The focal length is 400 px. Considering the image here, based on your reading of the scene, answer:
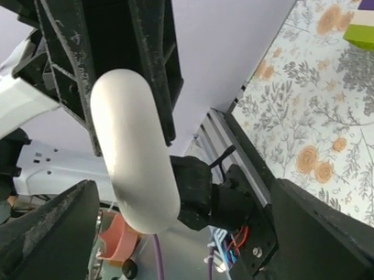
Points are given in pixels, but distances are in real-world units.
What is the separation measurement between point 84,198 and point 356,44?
18.10 inches

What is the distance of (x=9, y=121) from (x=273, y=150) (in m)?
0.376

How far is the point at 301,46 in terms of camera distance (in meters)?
0.634

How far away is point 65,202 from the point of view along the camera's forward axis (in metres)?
0.116

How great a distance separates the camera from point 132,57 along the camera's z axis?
0.734ft

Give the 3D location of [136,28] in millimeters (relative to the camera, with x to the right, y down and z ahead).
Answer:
(-24, -52, 183)

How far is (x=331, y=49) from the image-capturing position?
0.563 metres

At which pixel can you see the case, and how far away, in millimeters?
(133, 147), 139 millimeters

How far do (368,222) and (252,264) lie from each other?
0.189m

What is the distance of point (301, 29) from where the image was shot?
0.646 meters

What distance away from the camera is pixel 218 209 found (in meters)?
0.567

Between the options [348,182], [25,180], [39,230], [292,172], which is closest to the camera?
[39,230]

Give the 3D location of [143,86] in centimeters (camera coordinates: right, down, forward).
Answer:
(-1.6, -2.0, 14.5)

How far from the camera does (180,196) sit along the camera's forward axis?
1.716 ft

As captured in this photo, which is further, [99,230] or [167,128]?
[99,230]

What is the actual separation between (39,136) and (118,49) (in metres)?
0.661

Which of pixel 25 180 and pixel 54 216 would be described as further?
pixel 25 180

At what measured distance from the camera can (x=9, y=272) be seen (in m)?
0.077
